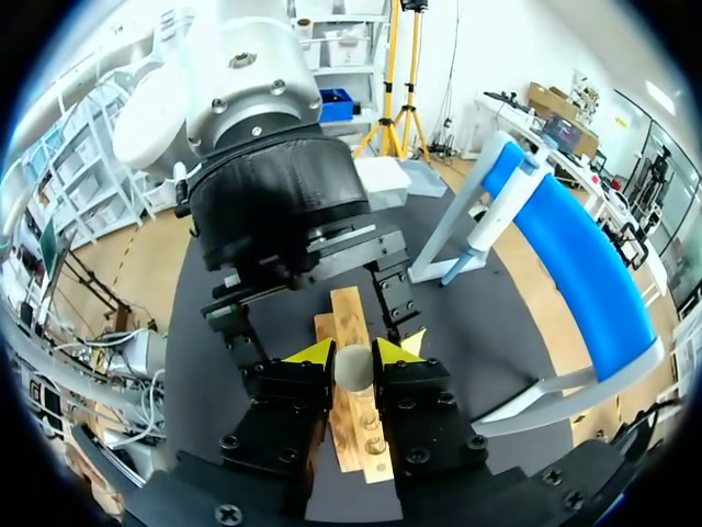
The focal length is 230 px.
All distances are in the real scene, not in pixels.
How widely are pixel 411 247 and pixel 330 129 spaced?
1.900 meters

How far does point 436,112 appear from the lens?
6.633 feet

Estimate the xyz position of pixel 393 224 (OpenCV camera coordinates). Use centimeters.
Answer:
(8.0, -6.7, 48.8)

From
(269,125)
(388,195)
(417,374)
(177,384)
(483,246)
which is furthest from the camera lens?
(388,195)

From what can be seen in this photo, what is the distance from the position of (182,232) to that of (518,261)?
2.666 metres

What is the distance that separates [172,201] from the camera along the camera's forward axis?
163.0 centimetres

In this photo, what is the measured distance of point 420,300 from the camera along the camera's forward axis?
37.5cm

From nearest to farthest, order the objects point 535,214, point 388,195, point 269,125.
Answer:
1. point 269,125
2. point 535,214
3. point 388,195

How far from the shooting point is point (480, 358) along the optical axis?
303mm

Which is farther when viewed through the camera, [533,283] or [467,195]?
[533,283]

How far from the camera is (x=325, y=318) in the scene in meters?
0.341

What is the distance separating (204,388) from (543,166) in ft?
1.725

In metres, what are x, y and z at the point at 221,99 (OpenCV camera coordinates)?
(-0.074, -0.086, 0.089)

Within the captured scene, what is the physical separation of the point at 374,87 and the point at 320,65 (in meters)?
0.652

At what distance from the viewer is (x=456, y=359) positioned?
12.10 inches

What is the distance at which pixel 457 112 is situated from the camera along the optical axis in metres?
2.043

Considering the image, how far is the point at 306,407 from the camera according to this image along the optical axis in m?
0.067

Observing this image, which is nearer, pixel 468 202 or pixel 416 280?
pixel 468 202

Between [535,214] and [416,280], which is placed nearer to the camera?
[535,214]

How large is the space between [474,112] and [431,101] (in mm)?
591

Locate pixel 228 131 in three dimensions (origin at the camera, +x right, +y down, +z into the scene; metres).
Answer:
(-0.072, -0.071, 0.103)

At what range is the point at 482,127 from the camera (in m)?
2.148

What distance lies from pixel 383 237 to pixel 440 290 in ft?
0.964
